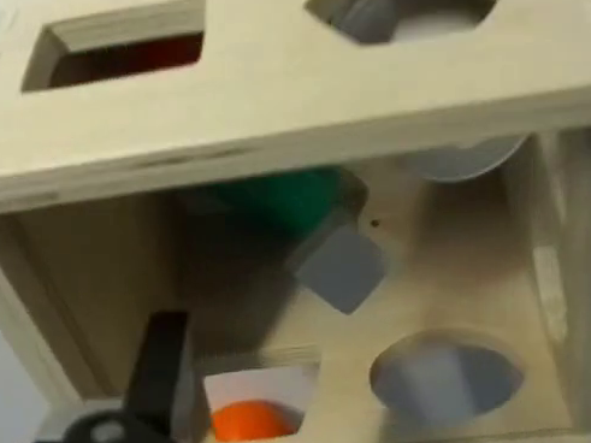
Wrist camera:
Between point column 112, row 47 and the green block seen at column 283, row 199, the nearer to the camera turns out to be point column 112, row 47.
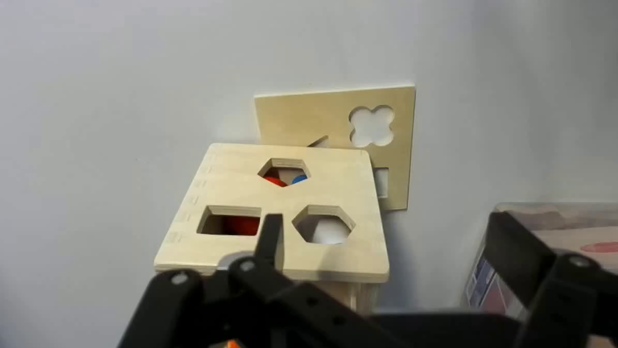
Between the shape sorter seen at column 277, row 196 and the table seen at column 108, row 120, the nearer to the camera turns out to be the shape sorter.
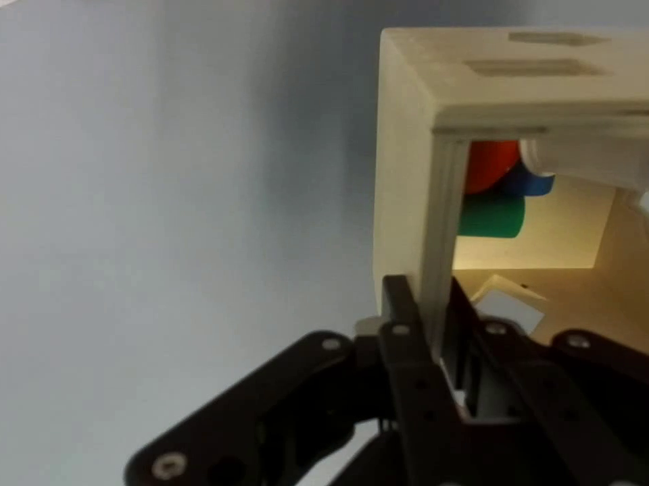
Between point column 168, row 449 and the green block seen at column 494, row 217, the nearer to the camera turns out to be point column 168, row 449.
